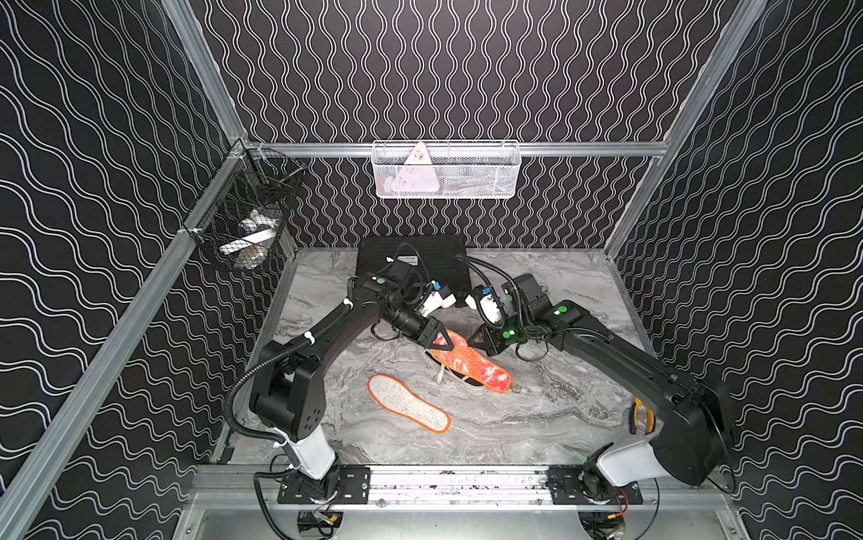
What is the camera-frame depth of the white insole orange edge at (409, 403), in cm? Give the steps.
Opposite edges: (369, 380), (449, 426)
Physical span ≈ 24.5 cm
Apparent span = √((449 − 369)² + (426 − 380)²) = 92 px
Focal length ≈ 340 px
Distance = focal length × physical span ÷ apparent span = 340 × 24.5 ÷ 92 = 90.5 cm
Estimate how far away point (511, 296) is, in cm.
65.8
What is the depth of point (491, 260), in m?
1.20
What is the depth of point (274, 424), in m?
0.48
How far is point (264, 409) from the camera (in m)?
0.48
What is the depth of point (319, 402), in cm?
49.6
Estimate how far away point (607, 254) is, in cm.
125.2
